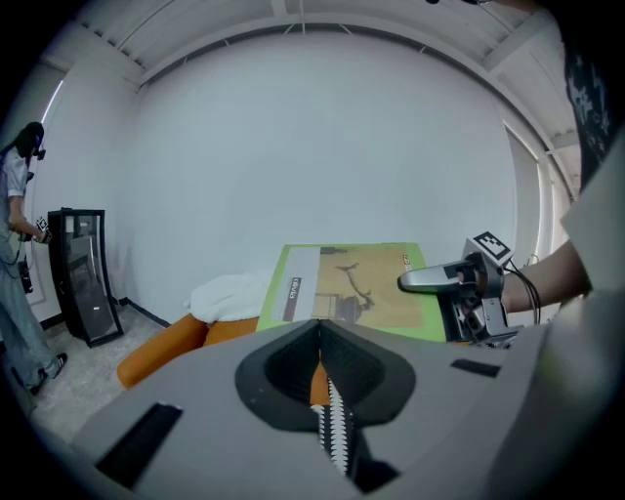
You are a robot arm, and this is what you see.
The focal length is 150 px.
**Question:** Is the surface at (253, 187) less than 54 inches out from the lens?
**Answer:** Yep.

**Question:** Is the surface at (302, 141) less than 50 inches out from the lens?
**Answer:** Yep.

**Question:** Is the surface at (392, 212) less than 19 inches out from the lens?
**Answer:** Nope.

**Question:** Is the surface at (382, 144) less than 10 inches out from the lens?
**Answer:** Nope.

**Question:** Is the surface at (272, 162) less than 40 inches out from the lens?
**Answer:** Yep.

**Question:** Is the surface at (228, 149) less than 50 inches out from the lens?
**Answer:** Yep.

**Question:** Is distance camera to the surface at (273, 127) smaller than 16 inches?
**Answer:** Nope.

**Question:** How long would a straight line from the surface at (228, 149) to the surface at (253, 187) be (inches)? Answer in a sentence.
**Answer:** The real-world distance between the surface at (228, 149) and the surface at (253, 187) is approximately 12.0 inches.

